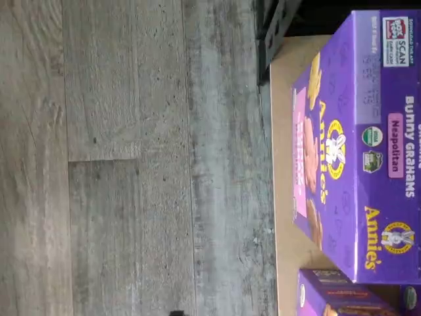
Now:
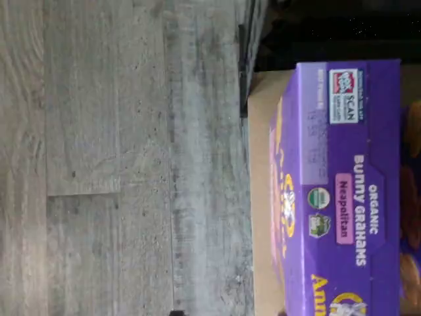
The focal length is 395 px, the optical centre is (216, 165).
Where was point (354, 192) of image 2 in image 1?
[405, 130]
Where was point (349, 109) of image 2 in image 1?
[401, 54]
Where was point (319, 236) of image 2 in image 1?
[372, 171]
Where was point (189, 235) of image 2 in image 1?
[209, 199]
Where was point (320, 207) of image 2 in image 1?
[373, 144]
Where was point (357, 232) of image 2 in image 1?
[407, 166]
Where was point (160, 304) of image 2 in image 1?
[181, 265]
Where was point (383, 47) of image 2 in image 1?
hidden
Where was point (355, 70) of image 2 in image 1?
[406, 18]
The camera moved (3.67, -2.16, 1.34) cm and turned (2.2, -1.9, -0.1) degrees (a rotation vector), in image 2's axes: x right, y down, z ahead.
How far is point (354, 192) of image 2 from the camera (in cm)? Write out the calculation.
Same point in image 1: (405, 130)
Lens distortion: small
Corrected for the turn = (405, 130) rotated by (-2.2, 1.9, 0.1) degrees = (421, 145)
Parallax in x = 421 − 354 = 67 px
Pixels from centre = 421 − 216 = 205 px
Depth = (focal length × move right − pixels from centre × move ahead) / parallax = (395 × 3.67 − 205 × 1.34) / 67 = (1449.65 − 274.7) / 67 = 1174.95 / 67 = 17.5 cm
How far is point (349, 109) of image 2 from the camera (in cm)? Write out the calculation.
Same point in image 1: (401, 54)
Lens distortion: small
Corrected for the turn = (401, 54) rotated by (-2.2, 1.9, 0.1) degrees = (415, 69)
Parallax in x = 415 − 349 = 66 px
Pixels from centre = 415 − 216 = 199 px
Depth = (focal length × move right − pixels from centre × move ahead) / parallax = (395 × 3.67 − 199 × 1.34) / 66 = (1449.65 − 266.66) / 66 = 1182.99 / 66 = 17.9 cm
